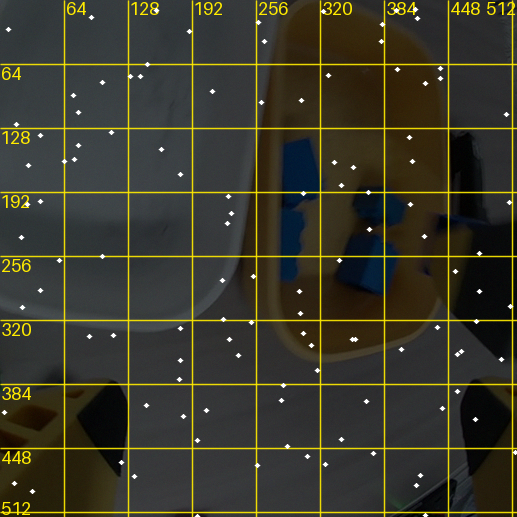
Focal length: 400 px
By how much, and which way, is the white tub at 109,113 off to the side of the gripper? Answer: 11.0 centimeters to the left
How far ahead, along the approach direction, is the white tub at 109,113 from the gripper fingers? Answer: 17.8 centimeters
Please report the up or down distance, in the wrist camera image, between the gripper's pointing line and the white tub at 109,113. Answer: 4.1 centimeters up
